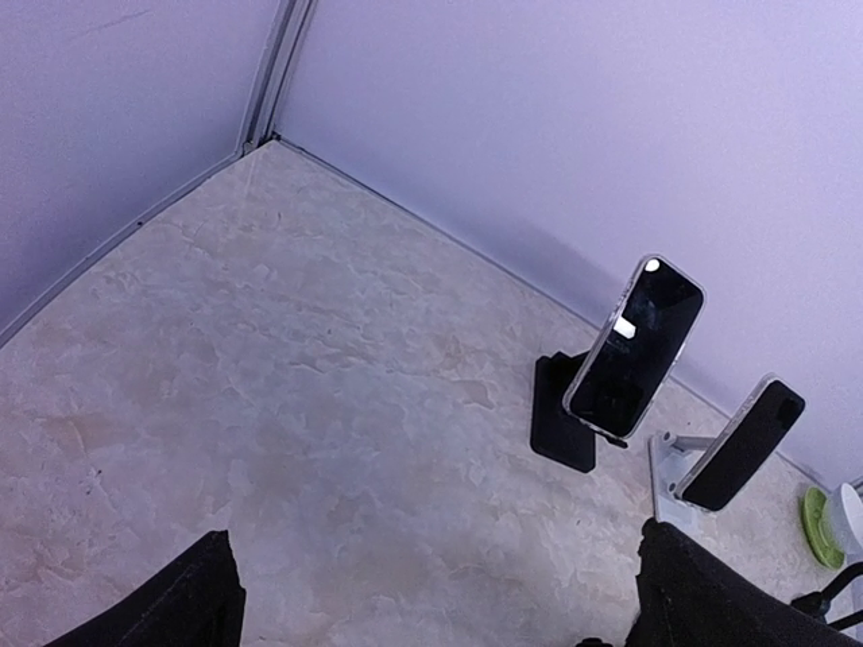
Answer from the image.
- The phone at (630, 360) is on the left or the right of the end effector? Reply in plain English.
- Going by the photo, right.
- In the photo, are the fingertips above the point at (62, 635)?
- Yes.
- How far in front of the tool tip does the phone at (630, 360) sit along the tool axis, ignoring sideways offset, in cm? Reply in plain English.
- Around 25.4 centimetres forward.
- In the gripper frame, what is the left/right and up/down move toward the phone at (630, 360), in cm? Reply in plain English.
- It's 16.2 centimetres right and 10.1 centimetres down.
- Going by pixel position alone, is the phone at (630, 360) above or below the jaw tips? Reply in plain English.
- In the frame, the phone at (630, 360) is above the jaw tips.
